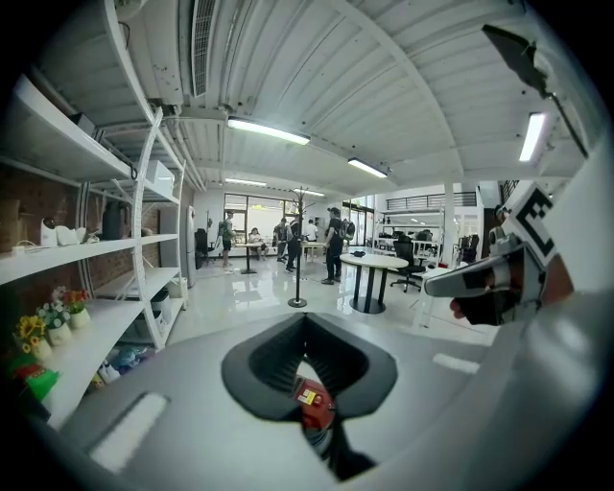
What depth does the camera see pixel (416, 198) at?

about 5.247 meters

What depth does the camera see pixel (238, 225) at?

about 5.135 meters

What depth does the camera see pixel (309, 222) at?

about 5.635 meters

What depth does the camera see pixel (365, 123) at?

about 1.806 meters

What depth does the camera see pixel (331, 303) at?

about 2.128 meters

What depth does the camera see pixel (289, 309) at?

about 1.918 meters

